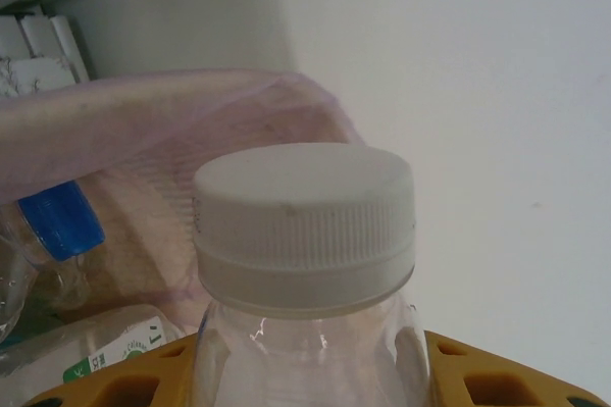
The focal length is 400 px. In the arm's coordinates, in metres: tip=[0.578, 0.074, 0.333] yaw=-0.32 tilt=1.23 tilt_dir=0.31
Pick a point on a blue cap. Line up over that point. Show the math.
Blue cap: at (59, 214)
Spot straight below the gripper: (25, 328)
Error right in the picture: about -0.001 m
Error up in the picture: about 0.040 m
Picture right, in the arm's axes = (cos(yaw), sin(yaw)) = (cos(-0.32), sin(-0.32)) = (0.949, -0.315)
Picture up, in the arm's axes = (-sin(yaw), cos(yaw)) = (0.315, 0.949)
Move = error right * picture right + error up * picture up = -0.001 * (0.949, -0.315) + 0.040 * (0.315, 0.949) = (0.012, 0.038) m
New position = tip + move = (0.578, 0.074) + (0.012, 0.038) = (0.590, 0.112) m
Distance to move = sqrt(0.012^2 + 0.038^2) = 0.040 m
Lined up before the move (within 0.02 m)? 0.040 >= 0.02, so no
